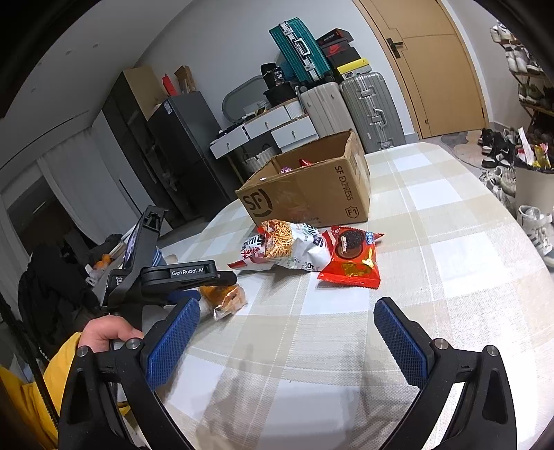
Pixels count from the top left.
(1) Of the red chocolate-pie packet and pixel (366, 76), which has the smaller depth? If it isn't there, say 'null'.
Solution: The red chocolate-pie packet.
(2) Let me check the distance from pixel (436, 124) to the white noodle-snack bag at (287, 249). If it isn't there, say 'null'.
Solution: Approx. 2.408 meters.
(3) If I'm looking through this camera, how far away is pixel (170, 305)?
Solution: Approx. 0.186 meters.
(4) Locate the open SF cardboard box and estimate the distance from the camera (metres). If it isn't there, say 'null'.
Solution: (305, 194), 0.328 meters
